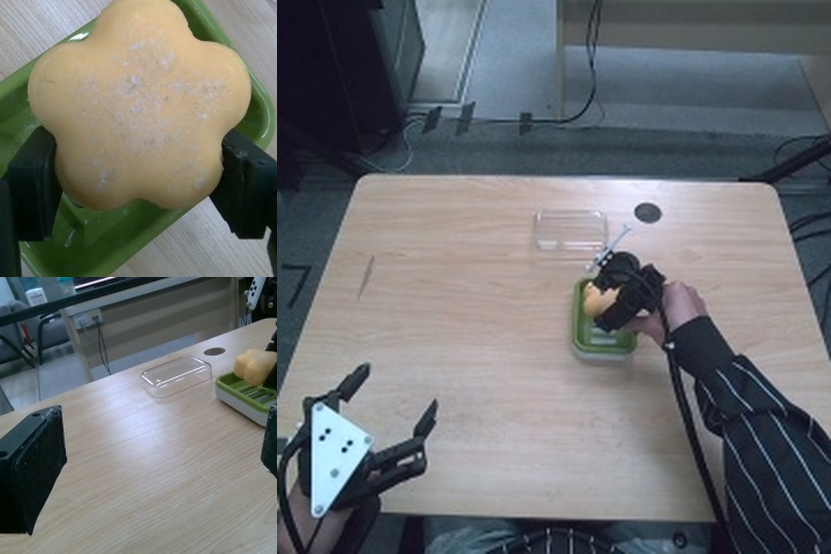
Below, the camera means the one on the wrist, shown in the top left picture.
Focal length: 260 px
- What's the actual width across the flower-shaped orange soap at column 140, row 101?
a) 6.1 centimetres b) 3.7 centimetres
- a) 6.1 centimetres
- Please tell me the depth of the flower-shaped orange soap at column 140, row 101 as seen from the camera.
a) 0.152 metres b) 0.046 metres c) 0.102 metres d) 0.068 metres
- d) 0.068 metres
